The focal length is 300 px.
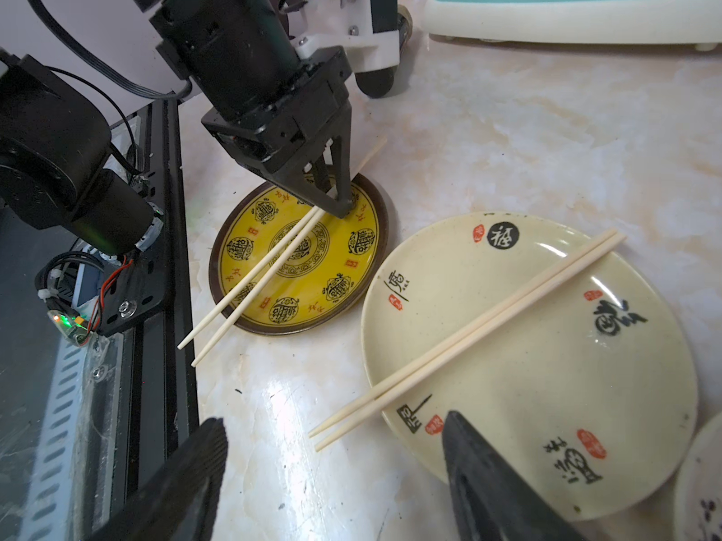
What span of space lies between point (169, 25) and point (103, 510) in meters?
0.26

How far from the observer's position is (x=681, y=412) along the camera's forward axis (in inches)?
5.68

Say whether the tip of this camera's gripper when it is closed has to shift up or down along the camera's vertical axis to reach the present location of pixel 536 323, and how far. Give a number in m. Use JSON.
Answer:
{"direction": "up", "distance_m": 0.020}

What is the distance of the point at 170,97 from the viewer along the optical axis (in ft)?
1.50

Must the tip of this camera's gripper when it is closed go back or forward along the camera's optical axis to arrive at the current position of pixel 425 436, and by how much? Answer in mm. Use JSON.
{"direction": "forward", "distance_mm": 67}

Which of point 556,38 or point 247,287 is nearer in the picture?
point 247,287

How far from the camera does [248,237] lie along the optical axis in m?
0.27

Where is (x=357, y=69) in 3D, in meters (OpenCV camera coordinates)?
(-0.003, -0.133, 0.211)

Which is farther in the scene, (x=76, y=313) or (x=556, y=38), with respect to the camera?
(x=556, y=38)

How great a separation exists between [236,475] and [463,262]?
191 mm

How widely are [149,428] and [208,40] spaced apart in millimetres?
231

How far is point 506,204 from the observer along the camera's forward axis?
0.23 m

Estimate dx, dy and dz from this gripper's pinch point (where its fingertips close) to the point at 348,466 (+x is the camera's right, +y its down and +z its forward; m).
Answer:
(0.001, 0.054, 0.076)

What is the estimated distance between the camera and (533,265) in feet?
0.66

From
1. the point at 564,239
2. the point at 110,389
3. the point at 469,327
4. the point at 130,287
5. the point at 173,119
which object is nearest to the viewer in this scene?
the point at 469,327

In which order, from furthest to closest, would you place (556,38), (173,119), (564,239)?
(173,119) → (556,38) → (564,239)

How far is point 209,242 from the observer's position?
283 millimetres

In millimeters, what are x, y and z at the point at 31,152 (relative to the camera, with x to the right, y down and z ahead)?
(-220, -73, 179)

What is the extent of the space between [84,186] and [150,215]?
0.07 meters

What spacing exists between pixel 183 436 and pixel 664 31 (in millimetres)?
444

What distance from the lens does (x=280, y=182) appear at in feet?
0.58

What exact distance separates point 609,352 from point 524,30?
10.97 inches

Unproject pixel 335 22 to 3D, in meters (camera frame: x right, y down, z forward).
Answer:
(-0.017, -0.147, 0.187)

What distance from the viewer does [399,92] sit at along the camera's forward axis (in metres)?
0.33

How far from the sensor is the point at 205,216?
0.30m

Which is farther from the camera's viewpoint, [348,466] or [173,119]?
[173,119]

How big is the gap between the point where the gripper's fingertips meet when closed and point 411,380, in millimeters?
77
